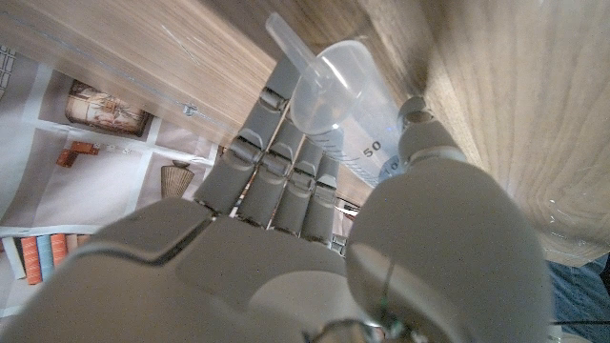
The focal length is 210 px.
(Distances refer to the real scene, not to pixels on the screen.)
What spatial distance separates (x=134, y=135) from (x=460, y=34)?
63.9cm

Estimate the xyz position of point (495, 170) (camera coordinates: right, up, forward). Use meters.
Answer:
(0.164, 0.007, 0.186)

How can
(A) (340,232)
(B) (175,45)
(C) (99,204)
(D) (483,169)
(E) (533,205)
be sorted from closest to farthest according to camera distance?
1. (B) (175,45)
2. (D) (483,169)
3. (E) (533,205)
4. (C) (99,204)
5. (A) (340,232)

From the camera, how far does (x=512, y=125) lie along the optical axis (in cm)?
12.5

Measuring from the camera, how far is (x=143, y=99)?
1.309 ft

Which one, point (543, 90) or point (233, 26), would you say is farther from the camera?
point (233, 26)

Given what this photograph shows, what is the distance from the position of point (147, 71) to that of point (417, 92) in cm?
29.6

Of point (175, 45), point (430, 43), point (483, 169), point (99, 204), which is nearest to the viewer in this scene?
point (430, 43)

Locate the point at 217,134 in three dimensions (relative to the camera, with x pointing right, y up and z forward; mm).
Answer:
(-209, 93, 485)

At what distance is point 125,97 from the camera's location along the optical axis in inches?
17.27

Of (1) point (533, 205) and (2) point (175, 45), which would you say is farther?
(1) point (533, 205)

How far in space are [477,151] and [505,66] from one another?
9.2 cm

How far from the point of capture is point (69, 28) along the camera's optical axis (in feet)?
0.688

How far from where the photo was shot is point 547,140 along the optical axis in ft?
0.418

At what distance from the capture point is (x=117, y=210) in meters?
0.507

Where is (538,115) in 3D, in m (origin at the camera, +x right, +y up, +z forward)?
(0.121, 0.031, 0.112)

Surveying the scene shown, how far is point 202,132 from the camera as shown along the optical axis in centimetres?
53.0

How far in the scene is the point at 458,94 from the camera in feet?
0.382

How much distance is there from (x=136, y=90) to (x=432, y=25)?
439 millimetres

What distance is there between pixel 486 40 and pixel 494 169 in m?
0.143

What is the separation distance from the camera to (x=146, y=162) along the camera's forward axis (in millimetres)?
528

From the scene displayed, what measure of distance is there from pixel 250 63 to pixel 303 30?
0.063m
